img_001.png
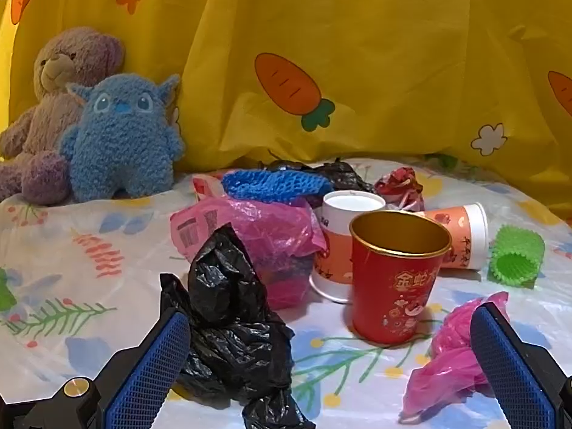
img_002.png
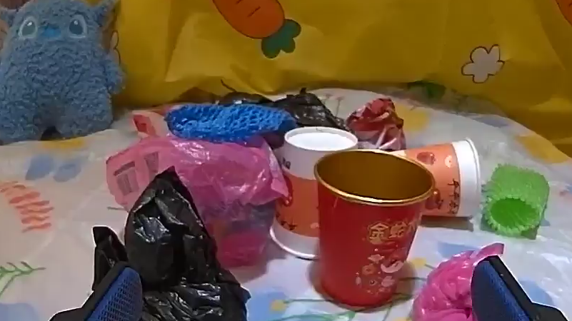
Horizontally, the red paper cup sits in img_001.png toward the right.
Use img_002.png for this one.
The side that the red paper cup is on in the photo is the right.
